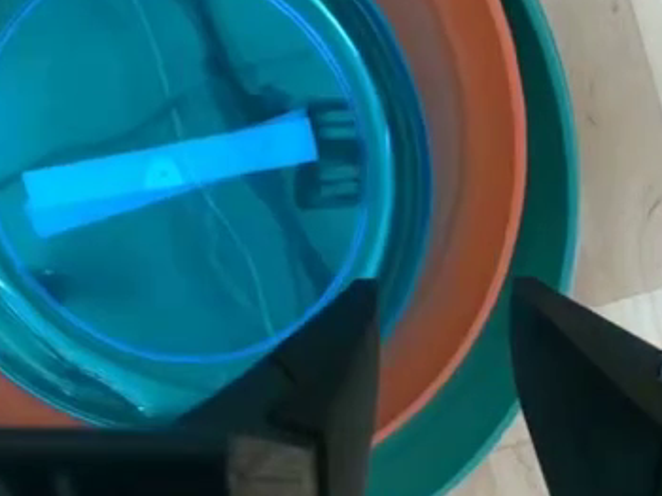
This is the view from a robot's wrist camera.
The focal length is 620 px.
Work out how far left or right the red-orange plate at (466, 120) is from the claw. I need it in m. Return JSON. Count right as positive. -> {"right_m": 0.010}
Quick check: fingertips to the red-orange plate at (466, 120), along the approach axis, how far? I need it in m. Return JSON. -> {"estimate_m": 0.054}
